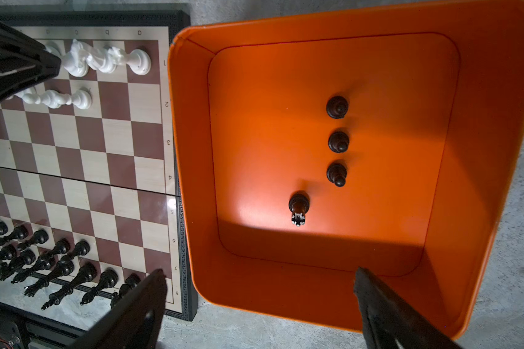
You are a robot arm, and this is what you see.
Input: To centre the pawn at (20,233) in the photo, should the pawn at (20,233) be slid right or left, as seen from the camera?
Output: Right
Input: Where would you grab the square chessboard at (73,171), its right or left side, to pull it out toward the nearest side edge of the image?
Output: Left
